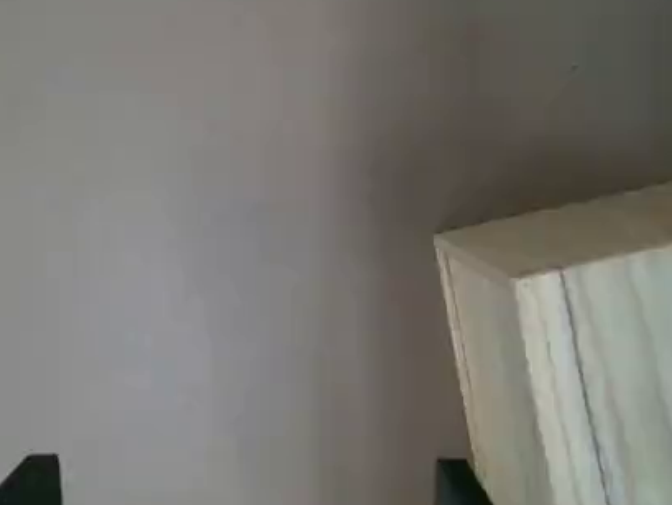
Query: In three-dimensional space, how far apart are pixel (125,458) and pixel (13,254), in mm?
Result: 216 mm
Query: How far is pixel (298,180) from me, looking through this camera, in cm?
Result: Its depth is about 56.3 cm.
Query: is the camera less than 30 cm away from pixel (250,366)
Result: No.
